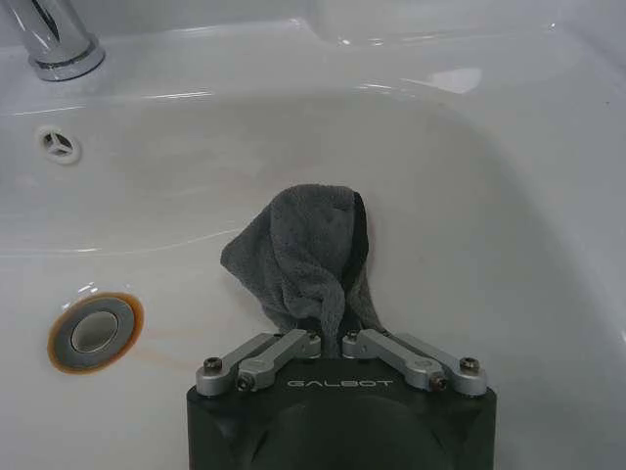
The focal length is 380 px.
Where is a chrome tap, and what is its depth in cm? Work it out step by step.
Position in the image: (54, 40)
Endpoints: (25, 46), (79, 19)
Span in pixels = √((79 - 25)² + (46 - 19)²) = 60 px
Actual span ≈ 3.9 cm
Depth = focal length × actual span / span in pixels = 380 × 3.9 / 60 = 24.7 cm
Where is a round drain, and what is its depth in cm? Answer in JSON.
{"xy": [94, 332], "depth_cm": 26.5}
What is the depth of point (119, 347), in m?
0.26
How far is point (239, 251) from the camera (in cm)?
22.2
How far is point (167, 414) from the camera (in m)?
0.23
